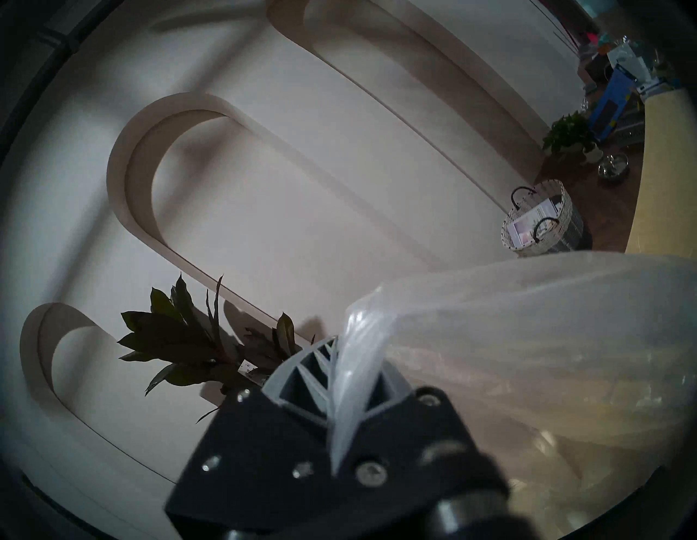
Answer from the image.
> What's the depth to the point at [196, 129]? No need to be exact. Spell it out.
four feet
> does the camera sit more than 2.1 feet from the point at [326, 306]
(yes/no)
yes
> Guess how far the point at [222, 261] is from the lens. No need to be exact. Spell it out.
five feet
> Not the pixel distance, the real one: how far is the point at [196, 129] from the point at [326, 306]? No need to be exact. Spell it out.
four feet
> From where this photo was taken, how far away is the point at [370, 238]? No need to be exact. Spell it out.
five feet
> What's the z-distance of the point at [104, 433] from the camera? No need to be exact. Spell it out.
four feet
